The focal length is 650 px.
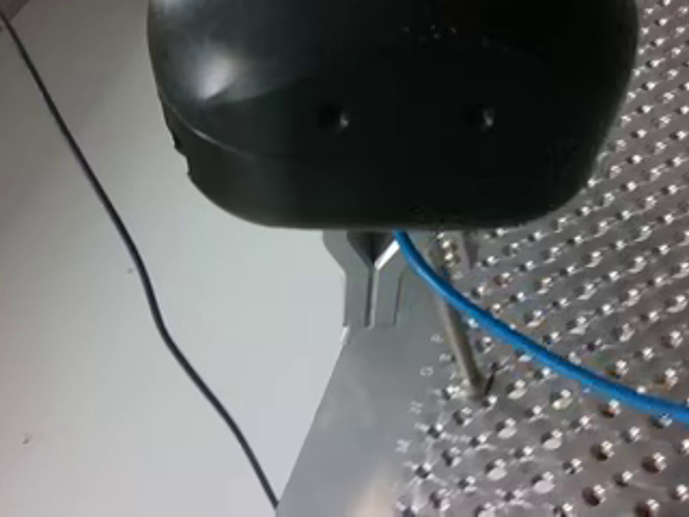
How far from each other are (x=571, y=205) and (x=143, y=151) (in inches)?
58.33

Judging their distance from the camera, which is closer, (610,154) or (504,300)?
(504,300)

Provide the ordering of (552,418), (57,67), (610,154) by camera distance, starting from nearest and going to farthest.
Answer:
(552,418), (610,154), (57,67)

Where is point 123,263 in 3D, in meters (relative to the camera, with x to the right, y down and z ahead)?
(-0.499, 0.012, 1.464)

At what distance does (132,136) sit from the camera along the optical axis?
68.20 inches

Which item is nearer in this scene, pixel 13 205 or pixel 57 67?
pixel 13 205

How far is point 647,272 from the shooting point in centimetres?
32.5

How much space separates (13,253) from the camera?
1.61 meters

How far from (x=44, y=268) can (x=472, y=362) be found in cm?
146.2

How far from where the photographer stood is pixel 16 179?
70.62 inches

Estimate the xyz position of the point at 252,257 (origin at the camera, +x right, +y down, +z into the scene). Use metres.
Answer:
(-0.188, -0.002, 1.339)

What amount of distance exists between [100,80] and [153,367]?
1.08 metres

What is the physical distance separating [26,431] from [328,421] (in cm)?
116.7

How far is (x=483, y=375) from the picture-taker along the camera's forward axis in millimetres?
313

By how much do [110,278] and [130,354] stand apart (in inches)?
8.91

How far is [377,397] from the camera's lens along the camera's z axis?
326mm

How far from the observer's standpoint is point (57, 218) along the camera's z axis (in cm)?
163.7

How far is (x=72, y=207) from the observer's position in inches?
64.65

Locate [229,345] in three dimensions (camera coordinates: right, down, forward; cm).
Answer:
(-21.7, 16.5, 122.1)

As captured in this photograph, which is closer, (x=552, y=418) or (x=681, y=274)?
(x=552, y=418)

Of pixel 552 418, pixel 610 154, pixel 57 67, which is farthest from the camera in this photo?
pixel 57 67

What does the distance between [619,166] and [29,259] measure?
1517 mm

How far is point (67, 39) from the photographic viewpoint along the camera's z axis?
7.194 feet
